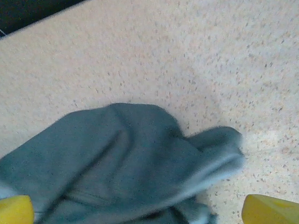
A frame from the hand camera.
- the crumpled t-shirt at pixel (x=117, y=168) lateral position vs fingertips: 2.4 centimetres to the left
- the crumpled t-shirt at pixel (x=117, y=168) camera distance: 28.1 centimetres
